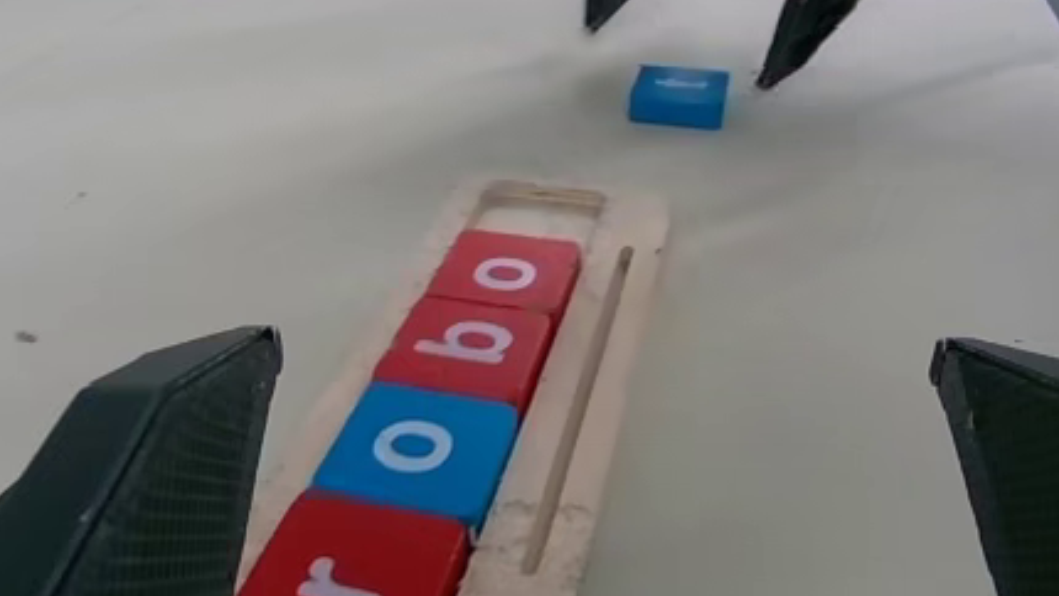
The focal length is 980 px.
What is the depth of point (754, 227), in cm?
28.9
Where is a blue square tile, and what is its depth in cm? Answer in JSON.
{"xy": [412, 449], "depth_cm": 18.9}
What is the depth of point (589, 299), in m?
0.245
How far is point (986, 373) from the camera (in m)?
0.093
